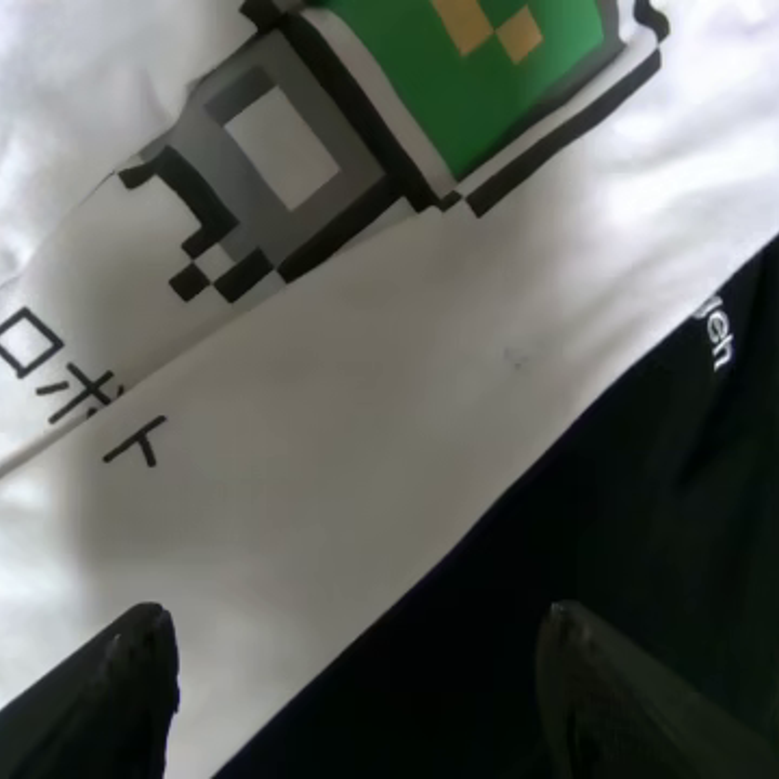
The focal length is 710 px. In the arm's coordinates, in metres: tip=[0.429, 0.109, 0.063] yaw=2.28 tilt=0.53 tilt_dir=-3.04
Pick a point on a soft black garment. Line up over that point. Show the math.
Soft black garment: pixel (684, 518)
Spot straight below the gripper: (273, 544)
Offset right in the picture ≈ 0.106 m
Offset up in the picture ≈ 0.000 m
Picture right, in the arm's axes = (cos(yaw), sin(yaw)) = (cos(2.28), sin(2.28)) = (-0.651, 0.759)
Picture up, in the arm's axes = (-sin(yaw), cos(yaw)) = (-0.759, -0.651)
Move = offset right × picture right + offset up × picture up = 0.106 × (-0.651, 0.759) + 0.000 × (-0.759, -0.651) = (-0.069, 0.080) m
New position = tip + move = (0.429, 0.109) + (-0.069, 0.080) = (0.360, 0.189) m
Distance to move = √((-0.069)² + 0.080²) = 0.106 m
Lined up before moving (within 0.02 m)? 0.106 ≥ 0.02, so no
